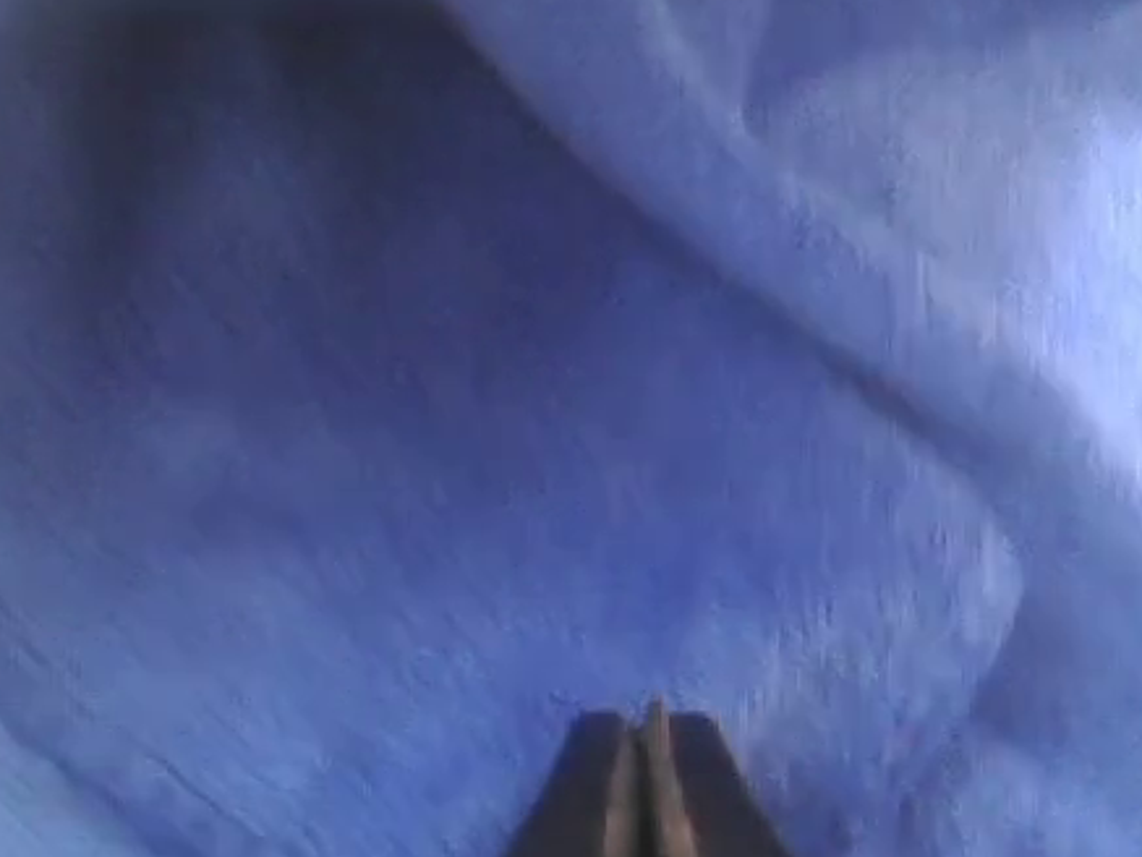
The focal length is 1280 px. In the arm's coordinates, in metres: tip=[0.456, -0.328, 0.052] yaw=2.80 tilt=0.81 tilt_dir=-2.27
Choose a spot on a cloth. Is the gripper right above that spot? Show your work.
Cloth: at (1036, 641)
Going straight down, the gripper lands at: (544, 840)
Error right in the image ≈ 0.064 m
Error up in the image ≈ 0.027 m
Image right, in the arm's axes = (cos(yaw), sin(yaw)) = (cos(2.80), sin(2.80)) = (-0.942, 0.335)
Image up, in the arm's axes = (-sin(yaw), cos(yaw)) = (-0.335, -0.942)
Move = error right · image right + error up · image up = 0.064 · (-0.942, 0.335) + 0.027 · (-0.335, -0.942) = (-0.069, -0.004) m
Target = tip + move = (0.456, -0.328) + (-0.069, -0.004) = (0.387, -0.332) m
Distance to move = √((-0.069)² + (-0.004)²) = 0.069 m
Lined up (within 0.02 m)? 0.069 ≥ 0.02, so no
